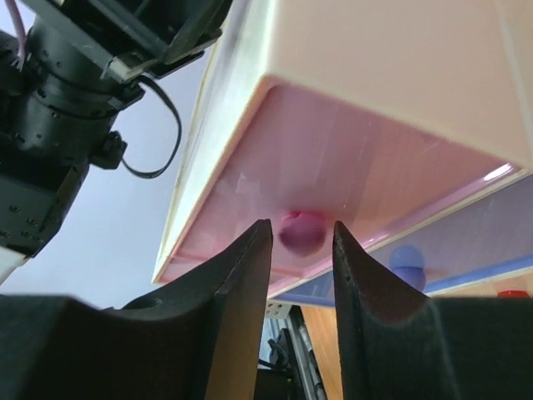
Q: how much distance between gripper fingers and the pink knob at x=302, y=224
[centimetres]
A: 0.3 centimetres.
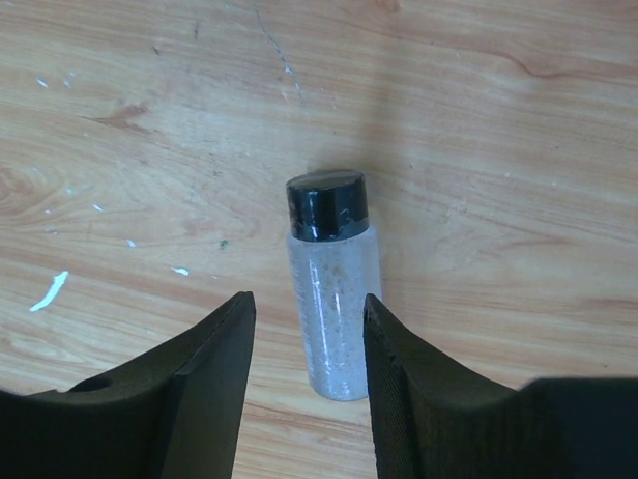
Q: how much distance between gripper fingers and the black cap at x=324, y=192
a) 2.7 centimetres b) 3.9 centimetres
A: b
